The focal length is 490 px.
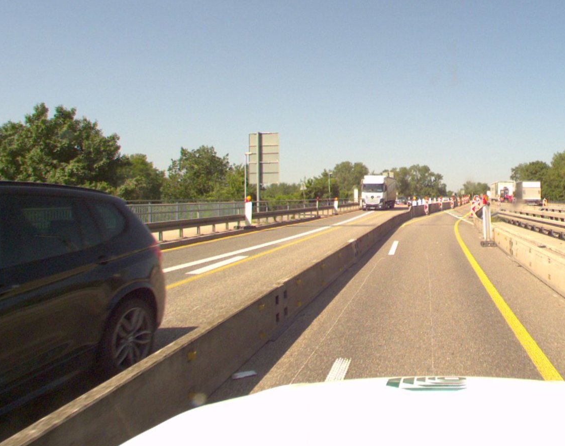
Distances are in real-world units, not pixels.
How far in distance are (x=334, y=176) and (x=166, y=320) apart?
6525 cm

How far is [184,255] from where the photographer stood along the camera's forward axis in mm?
5604

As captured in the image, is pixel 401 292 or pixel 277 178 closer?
pixel 401 292

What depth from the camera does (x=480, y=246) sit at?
13.5 m

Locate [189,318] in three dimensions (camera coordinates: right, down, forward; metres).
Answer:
(-0.86, 0.95, 5.50)

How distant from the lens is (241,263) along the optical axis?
12218 mm

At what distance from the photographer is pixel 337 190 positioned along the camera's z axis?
69872 millimetres

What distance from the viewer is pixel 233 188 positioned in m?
42.6

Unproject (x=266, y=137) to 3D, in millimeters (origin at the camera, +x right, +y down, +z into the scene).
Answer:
(-912, -6508, 39282)

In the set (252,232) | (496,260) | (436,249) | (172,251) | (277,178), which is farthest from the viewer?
(277,178)

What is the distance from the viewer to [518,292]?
6935 millimetres

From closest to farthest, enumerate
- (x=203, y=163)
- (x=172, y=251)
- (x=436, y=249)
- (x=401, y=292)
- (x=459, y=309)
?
(x=172, y=251) < (x=459, y=309) < (x=401, y=292) < (x=436, y=249) < (x=203, y=163)

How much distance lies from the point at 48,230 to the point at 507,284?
628cm

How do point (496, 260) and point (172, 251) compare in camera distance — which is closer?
point (172, 251)

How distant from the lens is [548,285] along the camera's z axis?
7301 millimetres

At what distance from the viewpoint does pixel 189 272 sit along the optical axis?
18.5 ft

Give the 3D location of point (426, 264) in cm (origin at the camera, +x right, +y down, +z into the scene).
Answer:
(318, 93, 1050)

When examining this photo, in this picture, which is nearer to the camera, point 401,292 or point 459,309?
point 459,309

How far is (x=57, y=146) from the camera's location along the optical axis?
2804 cm

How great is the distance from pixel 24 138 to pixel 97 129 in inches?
146

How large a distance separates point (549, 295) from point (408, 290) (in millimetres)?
2185

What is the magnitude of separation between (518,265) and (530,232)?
26.0ft

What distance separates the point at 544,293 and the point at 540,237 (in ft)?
29.5
